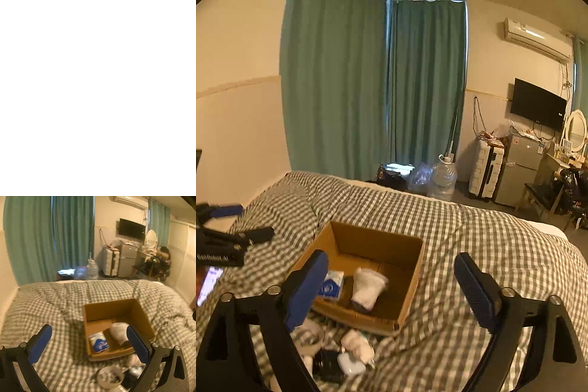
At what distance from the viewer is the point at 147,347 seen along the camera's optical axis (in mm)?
64

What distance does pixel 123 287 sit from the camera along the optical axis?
553mm

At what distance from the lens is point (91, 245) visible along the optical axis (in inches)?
77.28

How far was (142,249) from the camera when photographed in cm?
189.1

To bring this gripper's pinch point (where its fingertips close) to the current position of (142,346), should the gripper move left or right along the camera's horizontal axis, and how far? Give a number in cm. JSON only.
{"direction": "right", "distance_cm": 5.5}

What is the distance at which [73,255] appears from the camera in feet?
6.482

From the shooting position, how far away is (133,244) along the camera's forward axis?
1862 mm

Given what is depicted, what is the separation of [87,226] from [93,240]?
0.363m

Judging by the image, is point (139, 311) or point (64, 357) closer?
point (64, 357)

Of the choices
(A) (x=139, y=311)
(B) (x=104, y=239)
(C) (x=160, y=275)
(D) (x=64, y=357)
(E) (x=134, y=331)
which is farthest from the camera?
(B) (x=104, y=239)

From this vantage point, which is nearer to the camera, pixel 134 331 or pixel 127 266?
pixel 134 331

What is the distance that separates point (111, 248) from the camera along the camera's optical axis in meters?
1.838

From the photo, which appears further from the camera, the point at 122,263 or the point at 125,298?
the point at 122,263

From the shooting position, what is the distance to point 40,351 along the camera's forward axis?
0.063 metres

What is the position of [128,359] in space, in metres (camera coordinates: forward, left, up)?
(0.261, -0.117, -0.233)

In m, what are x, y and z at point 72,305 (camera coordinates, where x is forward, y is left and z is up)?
(0.434, 0.122, -0.056)

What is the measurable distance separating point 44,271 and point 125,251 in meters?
1.645

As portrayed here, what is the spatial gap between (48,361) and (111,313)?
305 millimetres

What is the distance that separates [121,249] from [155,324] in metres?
1.827

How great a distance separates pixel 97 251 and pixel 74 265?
0.672 m

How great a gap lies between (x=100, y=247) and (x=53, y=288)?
190.0 cm

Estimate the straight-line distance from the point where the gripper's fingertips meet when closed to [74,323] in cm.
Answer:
26.4

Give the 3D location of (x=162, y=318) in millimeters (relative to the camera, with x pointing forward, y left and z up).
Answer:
(328, -289, -102)

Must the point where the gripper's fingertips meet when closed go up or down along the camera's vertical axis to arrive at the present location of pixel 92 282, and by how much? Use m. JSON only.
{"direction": "up", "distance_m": 0.115}

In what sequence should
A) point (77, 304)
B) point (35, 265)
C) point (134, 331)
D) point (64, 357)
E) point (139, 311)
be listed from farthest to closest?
1. point (35, 265)
2. point (77, 304)
3. point (139, 311)
4. point (64, 357)
5. point (134, 331)

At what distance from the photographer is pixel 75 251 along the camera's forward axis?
6.494 feet

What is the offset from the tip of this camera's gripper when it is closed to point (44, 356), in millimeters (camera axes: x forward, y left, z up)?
(68, 143, -146)
